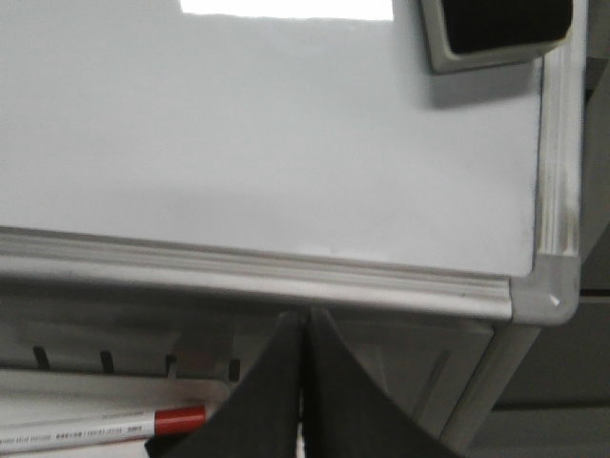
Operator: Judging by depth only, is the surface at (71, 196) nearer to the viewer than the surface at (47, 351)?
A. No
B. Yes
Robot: B. Yes
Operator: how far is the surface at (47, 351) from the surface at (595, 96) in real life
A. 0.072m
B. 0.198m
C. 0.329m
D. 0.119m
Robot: C. 0.329m
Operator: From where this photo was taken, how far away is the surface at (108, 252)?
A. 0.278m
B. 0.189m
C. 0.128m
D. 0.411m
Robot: B. 0.189m
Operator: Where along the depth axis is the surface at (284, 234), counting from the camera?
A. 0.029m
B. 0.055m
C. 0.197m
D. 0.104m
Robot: C. 0.197m
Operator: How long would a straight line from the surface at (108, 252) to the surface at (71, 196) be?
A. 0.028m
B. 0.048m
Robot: A. 0.028m
